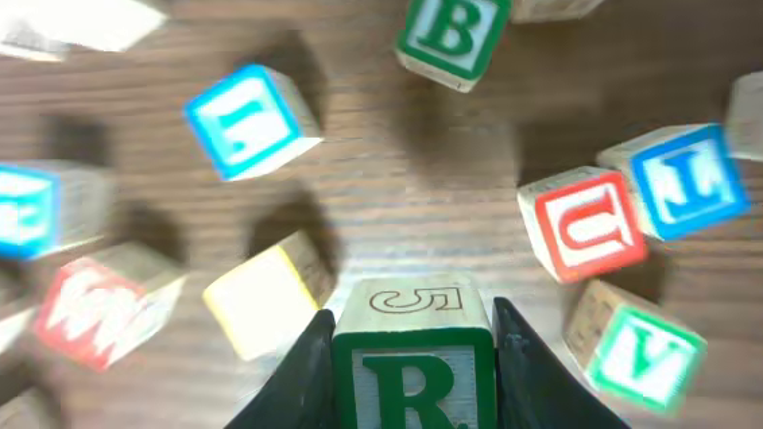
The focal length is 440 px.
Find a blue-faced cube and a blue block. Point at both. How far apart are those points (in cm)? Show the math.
Blue-faced cube: pixel (677, 165), depth ≈ 14.0 cm
Blue block: pixel (18, 224), depth ≈ 15.9 cm
Offset in the image plane ≈ 23.0 cm
Depth offset = 15.9 - 14.0 = 1.9 cm
Straight-line distance = √(offset in the image plane² + depth offset²) = √(23.0² + 1.9²) = 23.1 cm
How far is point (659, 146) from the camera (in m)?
0.140
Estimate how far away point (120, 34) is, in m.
0.172
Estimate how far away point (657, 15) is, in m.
0.165
